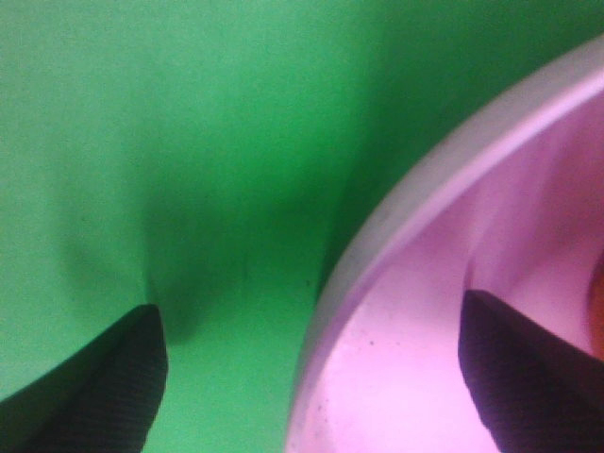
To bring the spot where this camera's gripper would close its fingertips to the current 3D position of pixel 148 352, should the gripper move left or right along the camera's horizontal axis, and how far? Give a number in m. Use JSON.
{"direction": "left", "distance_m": 0.037}

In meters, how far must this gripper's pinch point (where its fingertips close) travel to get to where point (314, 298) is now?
0.009

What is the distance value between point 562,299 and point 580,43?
64mm

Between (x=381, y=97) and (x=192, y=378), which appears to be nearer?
(x=381, y=97)

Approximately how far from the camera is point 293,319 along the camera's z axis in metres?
0.126

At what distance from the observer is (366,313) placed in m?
0.121

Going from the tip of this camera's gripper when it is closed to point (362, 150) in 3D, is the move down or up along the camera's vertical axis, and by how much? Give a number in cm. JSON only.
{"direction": "up", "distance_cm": 4.5}

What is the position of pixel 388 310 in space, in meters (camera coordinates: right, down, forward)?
(0.022, 0.026, 0.122)

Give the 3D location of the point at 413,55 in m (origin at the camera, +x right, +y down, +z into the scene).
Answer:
(0.023, -0.032, 0.098)

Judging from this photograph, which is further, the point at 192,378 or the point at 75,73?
the point at 192,378

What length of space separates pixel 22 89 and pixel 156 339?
0.064m

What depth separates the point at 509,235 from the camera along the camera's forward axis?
116 mm

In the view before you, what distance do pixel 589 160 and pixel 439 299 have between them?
0.048m

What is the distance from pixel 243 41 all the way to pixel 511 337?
8.2 centimetres

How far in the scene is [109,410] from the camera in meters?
0.090

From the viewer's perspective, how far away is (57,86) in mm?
93

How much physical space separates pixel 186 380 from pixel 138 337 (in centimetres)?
3.7

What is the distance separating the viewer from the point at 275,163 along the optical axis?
106 millimetres

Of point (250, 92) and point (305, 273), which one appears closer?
point (250, 92)

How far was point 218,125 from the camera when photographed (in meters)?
0.100

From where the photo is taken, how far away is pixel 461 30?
97mm

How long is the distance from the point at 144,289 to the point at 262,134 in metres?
0.050

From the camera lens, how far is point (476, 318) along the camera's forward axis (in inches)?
4.36

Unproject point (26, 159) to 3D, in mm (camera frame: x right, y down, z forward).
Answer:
(-57, -11, 99)

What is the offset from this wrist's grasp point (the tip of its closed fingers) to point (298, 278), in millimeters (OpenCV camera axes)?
(-1, -14, 1)
